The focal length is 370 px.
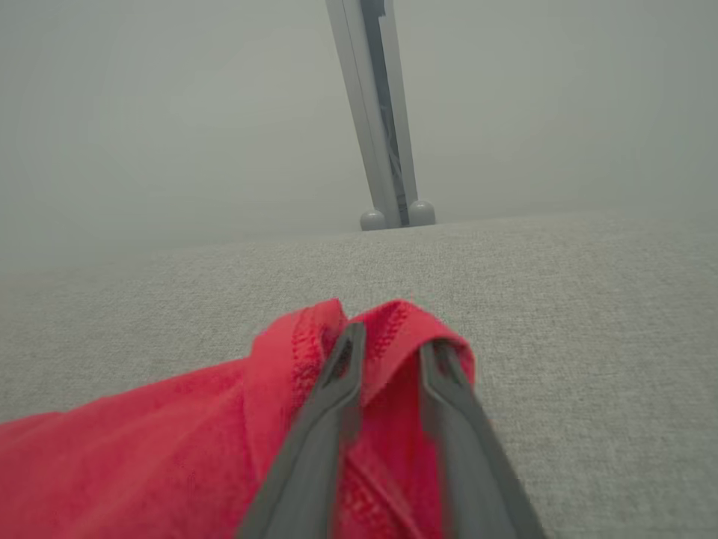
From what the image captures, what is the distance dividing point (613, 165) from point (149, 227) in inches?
28.30

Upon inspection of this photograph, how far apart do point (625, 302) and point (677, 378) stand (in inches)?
1.69

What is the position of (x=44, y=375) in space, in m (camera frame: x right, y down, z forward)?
(-0.166, 0.056, 0.197)

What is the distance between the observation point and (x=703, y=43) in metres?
0.370

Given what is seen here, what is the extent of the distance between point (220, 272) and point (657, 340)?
0.245 meters

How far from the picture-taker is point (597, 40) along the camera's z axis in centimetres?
39.5

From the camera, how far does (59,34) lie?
495mm

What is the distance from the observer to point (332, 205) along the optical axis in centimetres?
57.3

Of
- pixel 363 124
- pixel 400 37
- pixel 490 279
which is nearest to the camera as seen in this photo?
pixel 490 279

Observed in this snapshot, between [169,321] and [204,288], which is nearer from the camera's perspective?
[169,321]

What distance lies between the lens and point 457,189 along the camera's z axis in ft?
1.751

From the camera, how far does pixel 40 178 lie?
637 mm

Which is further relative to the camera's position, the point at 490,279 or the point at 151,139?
the point at 151,139

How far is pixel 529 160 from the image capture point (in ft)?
1.596

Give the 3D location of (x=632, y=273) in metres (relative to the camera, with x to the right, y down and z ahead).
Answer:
(0.131, 0.002, 0.167)

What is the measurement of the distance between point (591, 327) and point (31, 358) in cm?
29.3

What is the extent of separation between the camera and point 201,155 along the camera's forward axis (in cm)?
56.2

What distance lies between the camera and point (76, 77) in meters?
0.525

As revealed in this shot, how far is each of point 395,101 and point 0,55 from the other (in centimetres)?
53.7

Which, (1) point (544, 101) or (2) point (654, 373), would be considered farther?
(1) point (544, 101)

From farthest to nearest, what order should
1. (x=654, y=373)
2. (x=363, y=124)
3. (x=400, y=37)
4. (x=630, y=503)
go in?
(x=363, y=124), (x=400, y=37), (x=654, y=373), (x=630, y=503)

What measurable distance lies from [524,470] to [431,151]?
1.524 ft

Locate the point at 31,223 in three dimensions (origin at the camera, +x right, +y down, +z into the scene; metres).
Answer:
(-0.595, -0.083, 0.700)
